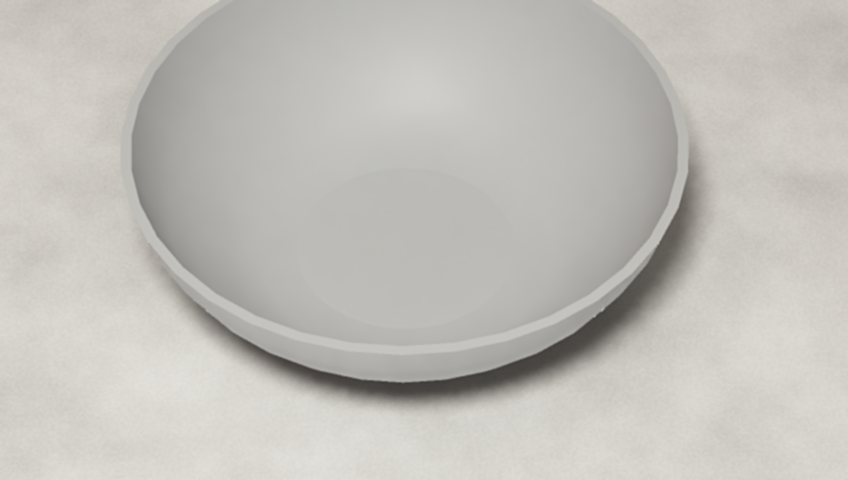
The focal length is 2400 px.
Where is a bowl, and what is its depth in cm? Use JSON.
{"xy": [404, 175], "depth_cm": 73.9}
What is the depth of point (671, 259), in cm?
72.1
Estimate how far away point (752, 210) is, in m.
0.735
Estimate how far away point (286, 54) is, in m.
0.741
